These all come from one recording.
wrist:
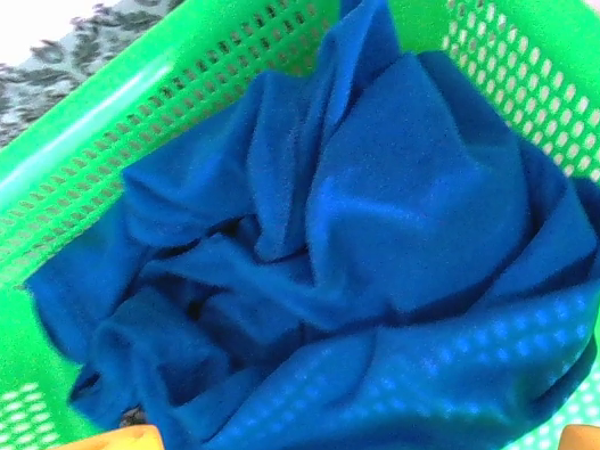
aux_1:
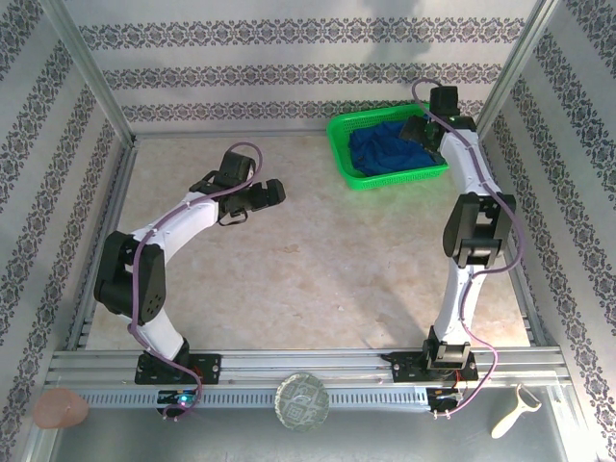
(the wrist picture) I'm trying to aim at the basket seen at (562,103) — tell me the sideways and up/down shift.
right: 0.08 m / up: 0.06 m

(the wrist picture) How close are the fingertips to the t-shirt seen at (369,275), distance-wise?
0.10 m

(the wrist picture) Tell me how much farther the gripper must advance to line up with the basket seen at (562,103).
0.13 m

